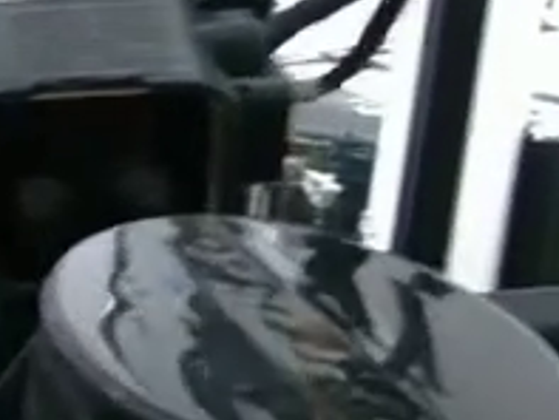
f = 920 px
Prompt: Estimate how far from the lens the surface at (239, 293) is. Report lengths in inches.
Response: 3.4 inches

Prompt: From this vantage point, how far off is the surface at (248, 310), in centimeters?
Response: 8.3 centimeters

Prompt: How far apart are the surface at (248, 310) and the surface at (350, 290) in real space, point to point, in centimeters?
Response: 1.3 centimeters

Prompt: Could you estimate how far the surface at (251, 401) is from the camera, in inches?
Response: 2.8 inches

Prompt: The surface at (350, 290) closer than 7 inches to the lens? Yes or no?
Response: yes

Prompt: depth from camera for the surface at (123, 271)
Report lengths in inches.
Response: 3.3 inches

